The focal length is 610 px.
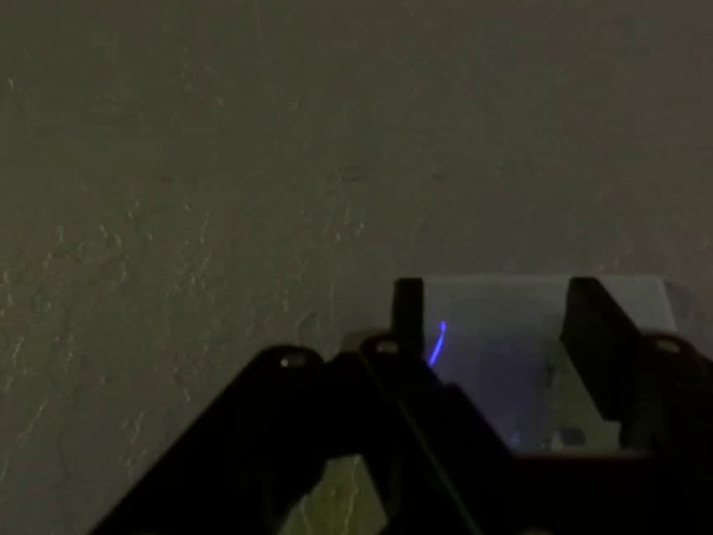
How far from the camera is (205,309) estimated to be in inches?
7.35

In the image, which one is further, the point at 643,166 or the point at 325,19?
the point at 325,19

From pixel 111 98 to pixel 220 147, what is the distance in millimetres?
51

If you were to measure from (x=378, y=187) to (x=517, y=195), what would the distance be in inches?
1.87

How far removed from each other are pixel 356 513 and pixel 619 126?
0.160 m

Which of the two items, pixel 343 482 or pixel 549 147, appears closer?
pixel 343 482

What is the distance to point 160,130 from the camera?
224 mm

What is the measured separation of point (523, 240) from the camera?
0.638 ft

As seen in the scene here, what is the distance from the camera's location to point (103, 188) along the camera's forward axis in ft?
0.694

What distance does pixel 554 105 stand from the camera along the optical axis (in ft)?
0.730

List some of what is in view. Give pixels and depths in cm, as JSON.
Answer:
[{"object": "plate", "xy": [491, 315], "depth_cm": 18.4}]

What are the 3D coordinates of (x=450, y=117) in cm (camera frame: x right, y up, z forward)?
(3.5, 5.5, 22.2)

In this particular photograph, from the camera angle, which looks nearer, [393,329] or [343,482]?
[393,329]

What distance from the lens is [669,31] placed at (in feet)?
0.791

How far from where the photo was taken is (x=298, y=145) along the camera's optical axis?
21.8 cm

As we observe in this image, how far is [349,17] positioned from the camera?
0.253 m

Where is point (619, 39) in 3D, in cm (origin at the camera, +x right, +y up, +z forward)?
(10.6, 9.2, 24.0)

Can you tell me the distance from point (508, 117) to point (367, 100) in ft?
0.173
